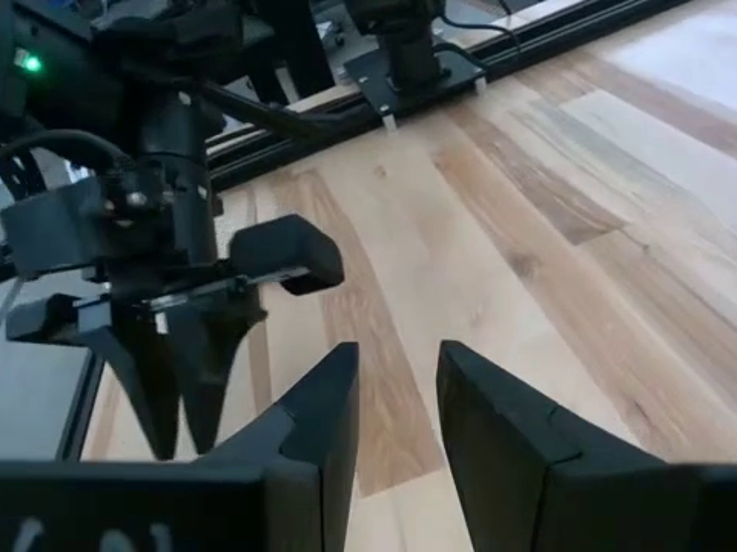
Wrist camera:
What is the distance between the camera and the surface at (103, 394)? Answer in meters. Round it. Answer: The range from the camera to the surface at (103, 394) is 0.38 meters.
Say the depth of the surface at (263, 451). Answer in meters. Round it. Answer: The surface at (263, 451) has a depth from the camera of 0.06 meters.
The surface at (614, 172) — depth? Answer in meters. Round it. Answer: The estimated depth of the surface at (614, 172) from the camera is 0.39 meters.
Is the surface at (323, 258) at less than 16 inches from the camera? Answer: yes
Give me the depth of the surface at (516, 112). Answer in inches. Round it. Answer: Looking through the camera, the surface at (516, 112) is about 20 inches away.
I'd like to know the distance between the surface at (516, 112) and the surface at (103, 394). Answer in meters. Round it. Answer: The actual distance between the surface at (516, 112) and the surface at (103, 394) is close to 0.46 meters.
